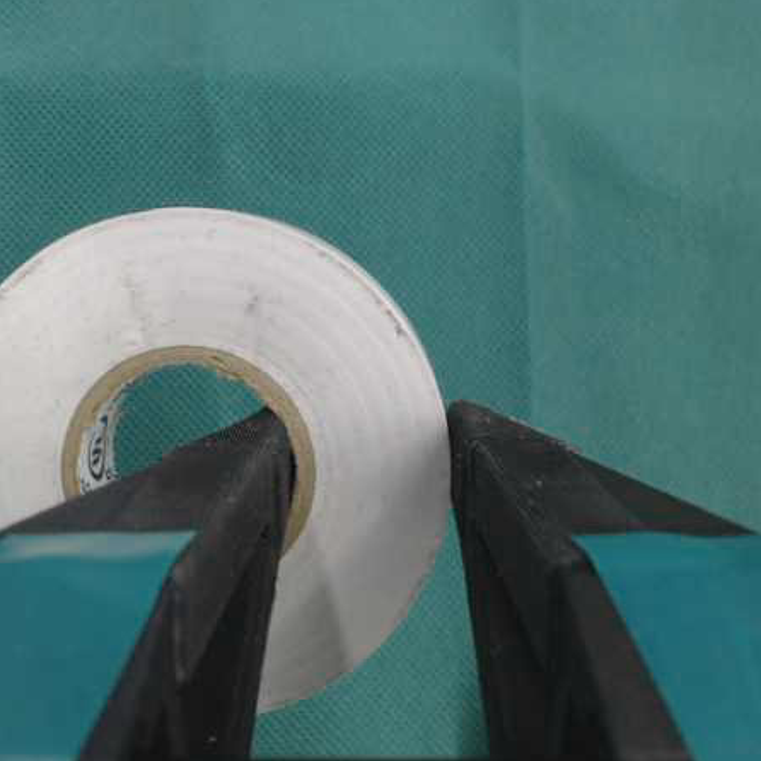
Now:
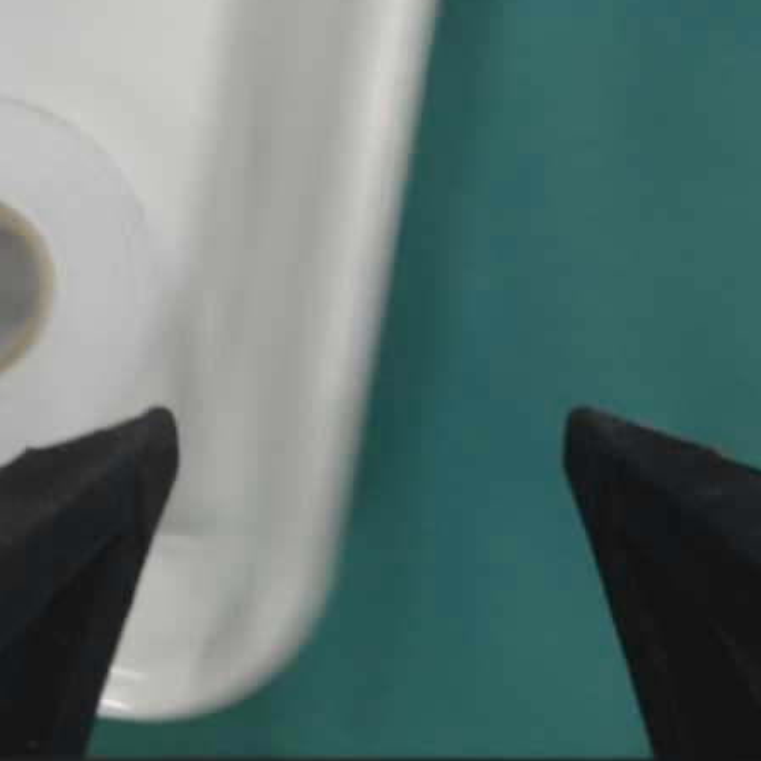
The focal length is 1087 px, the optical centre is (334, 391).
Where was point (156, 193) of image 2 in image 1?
out of view
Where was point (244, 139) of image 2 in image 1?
out of view
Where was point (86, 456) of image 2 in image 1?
on the gripper
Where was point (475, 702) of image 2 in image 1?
out of view
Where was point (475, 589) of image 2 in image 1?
out of view
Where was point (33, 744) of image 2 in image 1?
on the gripper
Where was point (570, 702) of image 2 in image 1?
out of view
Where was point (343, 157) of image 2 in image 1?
out of view
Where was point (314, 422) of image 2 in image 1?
out of view
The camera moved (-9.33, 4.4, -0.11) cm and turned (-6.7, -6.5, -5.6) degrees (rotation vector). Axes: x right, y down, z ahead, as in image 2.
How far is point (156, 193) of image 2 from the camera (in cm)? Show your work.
In image 1: out of view, so can't triangulate
Depth ≈ 22.5 cm
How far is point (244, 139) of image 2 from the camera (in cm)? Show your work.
In image 1: out of view, so can't triangulate
Depth ≈ 22.5 cm
